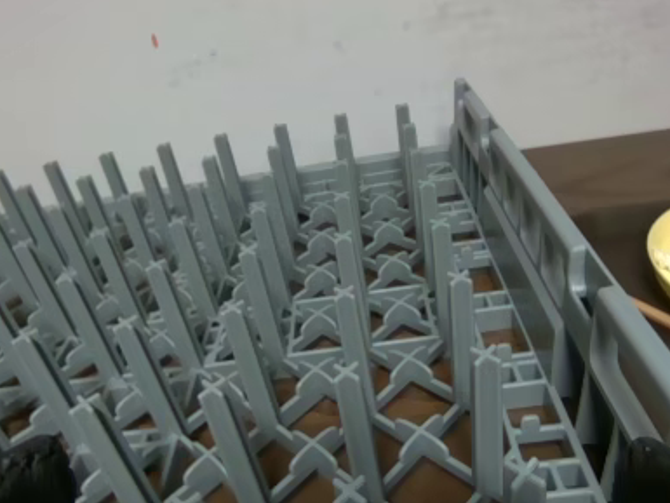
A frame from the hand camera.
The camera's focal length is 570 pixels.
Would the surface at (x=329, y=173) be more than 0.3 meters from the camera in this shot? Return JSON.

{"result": true}

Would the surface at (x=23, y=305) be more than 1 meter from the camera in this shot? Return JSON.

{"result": false}

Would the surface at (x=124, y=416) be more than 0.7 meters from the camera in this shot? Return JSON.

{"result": false}

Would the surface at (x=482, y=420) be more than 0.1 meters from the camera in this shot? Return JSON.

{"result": true}

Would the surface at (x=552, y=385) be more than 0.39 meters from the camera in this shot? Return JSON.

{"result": false}

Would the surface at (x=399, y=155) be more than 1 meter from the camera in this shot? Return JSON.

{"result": false}

